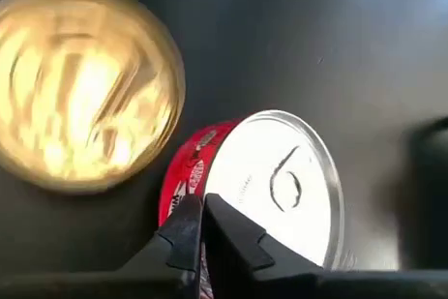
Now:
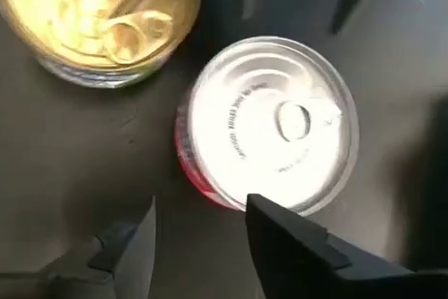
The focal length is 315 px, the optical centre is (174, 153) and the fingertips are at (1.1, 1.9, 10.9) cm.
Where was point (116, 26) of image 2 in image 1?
[106, 130]
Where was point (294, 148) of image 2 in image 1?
[292, 215]
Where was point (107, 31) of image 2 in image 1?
[97, 138]
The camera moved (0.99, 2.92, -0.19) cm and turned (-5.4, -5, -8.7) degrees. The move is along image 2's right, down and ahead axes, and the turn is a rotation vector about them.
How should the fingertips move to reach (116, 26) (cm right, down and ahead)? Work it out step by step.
Same point in image 1: (106, 130)
Lens distortion: small
Corrected for the turn = (106, 130) rotated by (5.4, 5, 8.7) degrees = (140, 93)
Disparity in y = 93 - 26 = 67 px
Pixels from centre = 93 - 153 = -60 px
Depth = (focal length · move down - pixels from centre · move ahead) / disparity = (315 · 2.92 - (-60) · (-0.19)) / 67 = (919.8 - 11.4) / 67 = 908.4 / 67 = 13.6 cm
Right of the camera = (x - centre x) · depth / focal length = (116 - 174) · 13.6 / 315 = -2.5 cm
Down from the camera = (y - centre y) · depth / focal length = (26 - 153) · 13.6 / 315 = -5.5 cm
Offset = (right, down, depth) - fingertips = (-2.5, -5.5, 13.6) - (1.1, 1.9, 10.9) = (-3.6, -7.4, 2.7) cm
Between the fingers? no
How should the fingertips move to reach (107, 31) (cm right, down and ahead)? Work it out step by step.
Same point in image 1: (97, 138)
Lens distortion: small
Corrected for the turn = (97, 138) rotated by (5.4, 5, 8.7) degrees = (130, 99)
Disparity in y = 99 - 31 = 68 px
Pixels from centre = 99 - 153 = -54 px
Depth = (focal length · move down - pixels from centre · move ahead) / disparity = (315 · 2.92 - (-54) · (-0.19)) / 68 = (919.8 - 10.26) / 68 = 909.54 / 68 = 13.4 cm
Right of the camera = (x - centre x) · depth / focal length = (107 - 174) · 13.4 / 315 = -2.9 cm
Down from the camera = (y - centre y) · depth / focal length = (31 - 153) · 13.4 / 315 = -5.2 cm
Offset = (right, down, depth) - fingertips = (-2.9, -5.2, 13.4) - (1.1, 1.9, 10.9) = (-4.0, -7.1, 2.5) cm
Between the fingers? no
